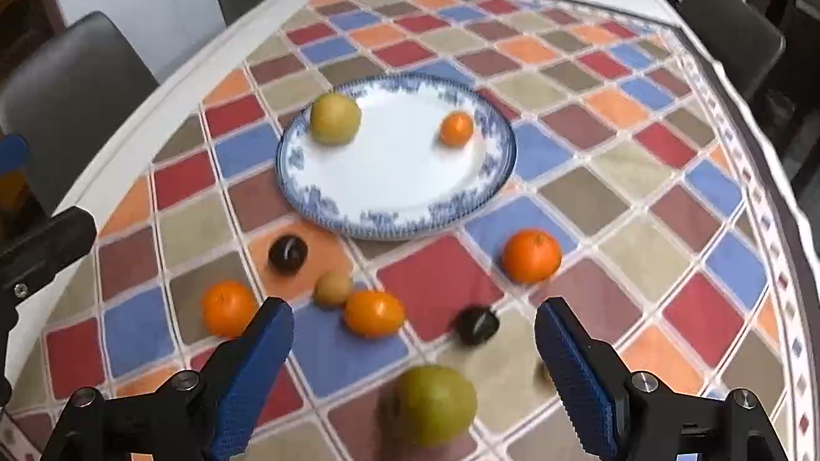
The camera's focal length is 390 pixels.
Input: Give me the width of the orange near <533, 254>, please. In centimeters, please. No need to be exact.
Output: about 4 cm
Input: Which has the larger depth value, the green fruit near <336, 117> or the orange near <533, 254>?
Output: the green fruit
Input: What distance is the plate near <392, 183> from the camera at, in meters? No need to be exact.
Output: about 0.33 m
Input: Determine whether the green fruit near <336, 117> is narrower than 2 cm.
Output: no
